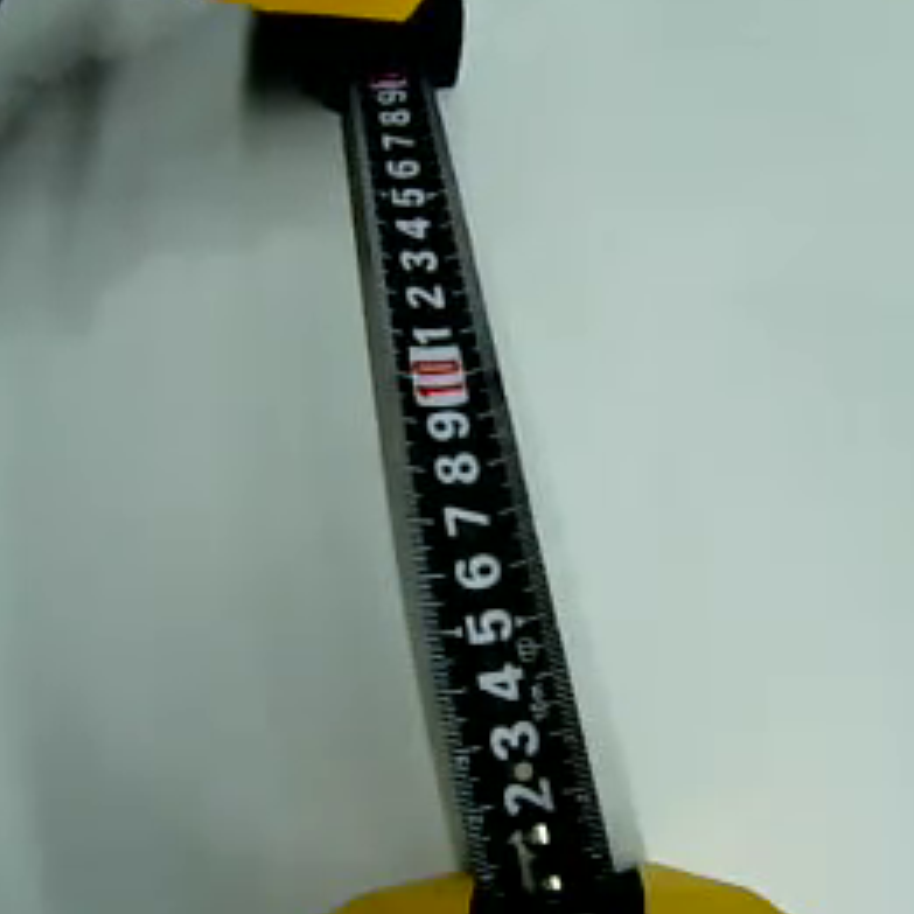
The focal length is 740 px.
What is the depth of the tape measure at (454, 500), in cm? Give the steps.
Real size ≈ 2.2 cm
Edges: (397, 514), (523, 484)
Size in the image = √((523 − 397)² + (514 − 484)²) = 130 px
Distance from the camera = focal length × real size ÷ size in the image = 740 × 2.2 ÷ 130 = 12.5 cm
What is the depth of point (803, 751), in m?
0.132
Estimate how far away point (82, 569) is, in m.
0.141
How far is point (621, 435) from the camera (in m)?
0.150
